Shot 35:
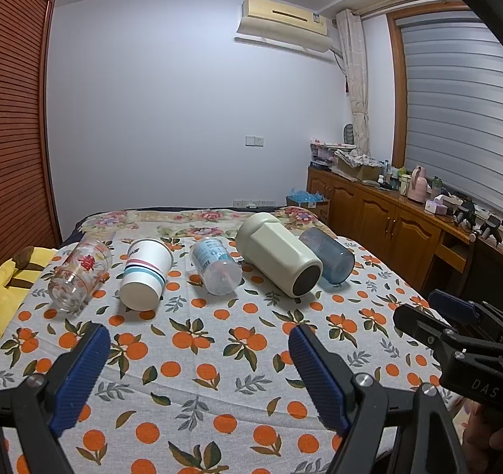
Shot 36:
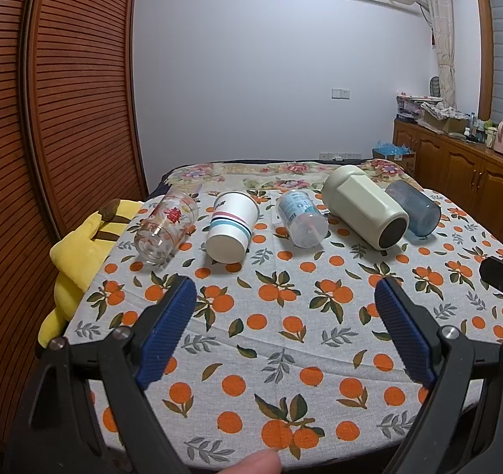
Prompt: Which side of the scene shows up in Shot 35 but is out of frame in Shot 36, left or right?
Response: right

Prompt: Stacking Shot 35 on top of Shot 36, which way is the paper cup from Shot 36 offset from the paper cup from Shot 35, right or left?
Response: right

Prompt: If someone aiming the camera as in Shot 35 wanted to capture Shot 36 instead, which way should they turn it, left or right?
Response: left

